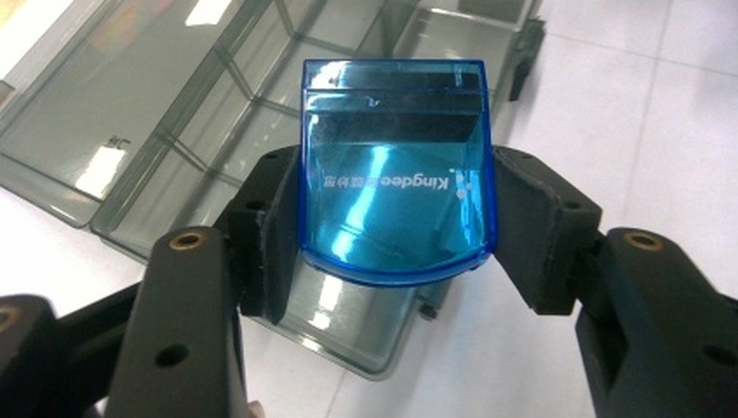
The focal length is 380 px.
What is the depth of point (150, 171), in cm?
17.1
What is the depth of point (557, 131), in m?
0.190
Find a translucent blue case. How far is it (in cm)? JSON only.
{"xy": [397, 229], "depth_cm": 9.7}
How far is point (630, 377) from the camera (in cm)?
6.1
